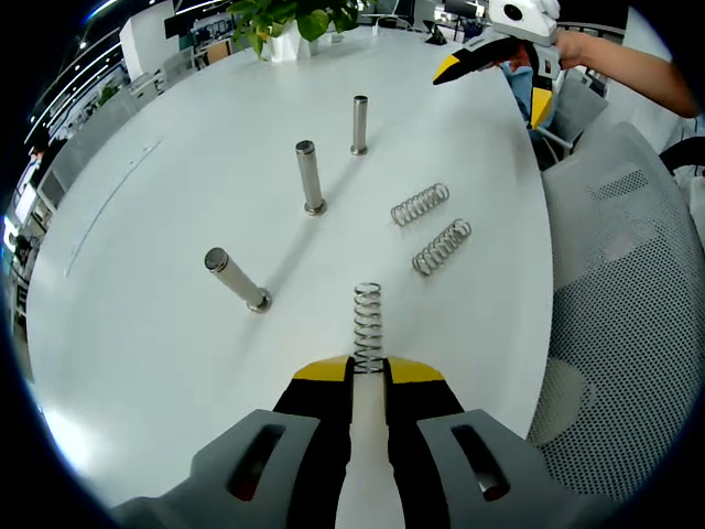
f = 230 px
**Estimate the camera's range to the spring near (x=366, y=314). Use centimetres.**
13.7 centimetres

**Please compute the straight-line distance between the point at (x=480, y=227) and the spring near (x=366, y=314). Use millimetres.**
116 millimetres

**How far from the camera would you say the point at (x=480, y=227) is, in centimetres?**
17.2 centimetres

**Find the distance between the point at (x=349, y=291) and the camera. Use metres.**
0.144 metres

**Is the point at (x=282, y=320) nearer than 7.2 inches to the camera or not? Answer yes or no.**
yes

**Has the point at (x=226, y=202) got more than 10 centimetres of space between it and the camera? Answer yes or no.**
yes

